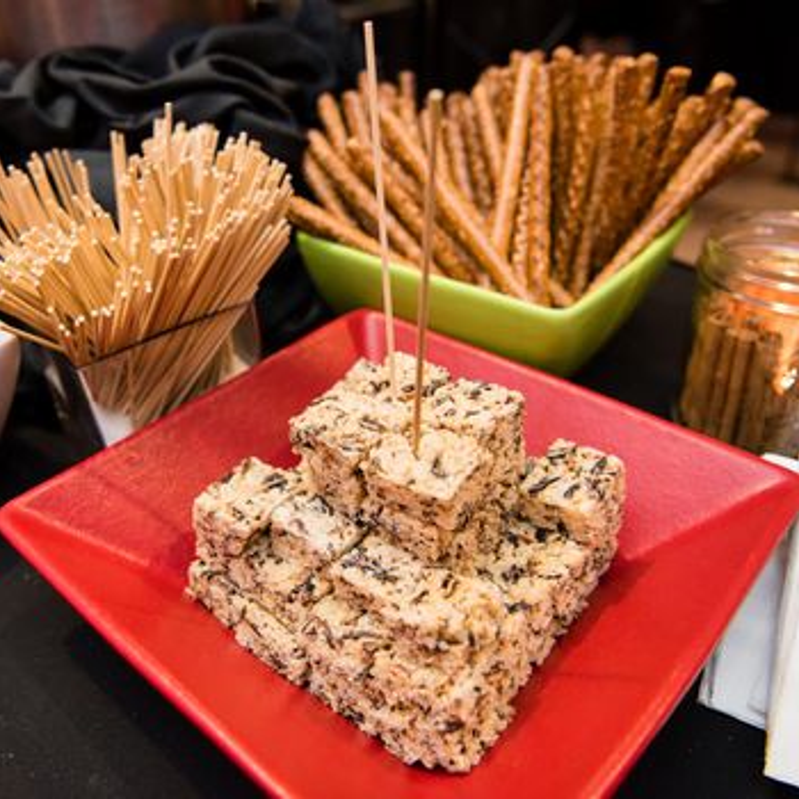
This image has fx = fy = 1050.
Q: Find the distance between the glass jar seen at (775, 325) and the camera. (Unit: metres)
A: 0.466
Q: How far should the jaws open to grab the pretzel stick seen at (539, 186) (metres)?
A: 0.014
Q: How much distance separates the camera from the pretzel stick seen at (539, 186) (metres)?
A: 0.548
